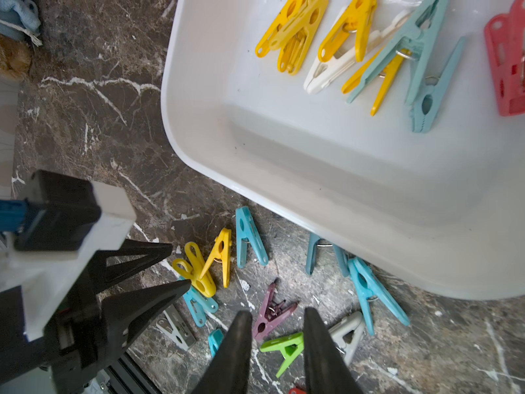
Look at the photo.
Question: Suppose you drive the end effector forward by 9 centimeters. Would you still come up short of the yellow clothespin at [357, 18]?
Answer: yes

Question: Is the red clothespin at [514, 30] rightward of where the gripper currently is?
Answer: yes

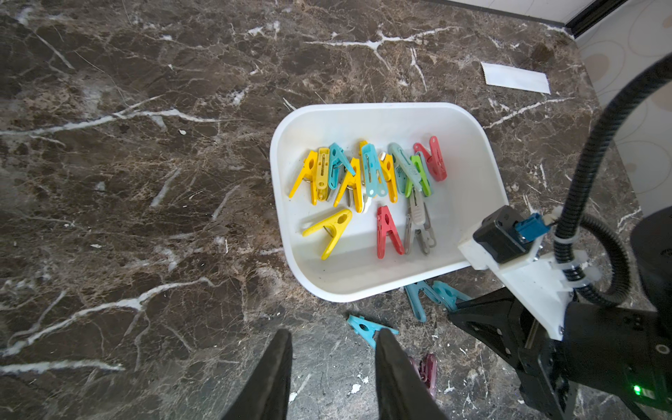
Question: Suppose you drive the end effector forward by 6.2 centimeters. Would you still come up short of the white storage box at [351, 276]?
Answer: yes

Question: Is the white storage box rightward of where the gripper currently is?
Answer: yes

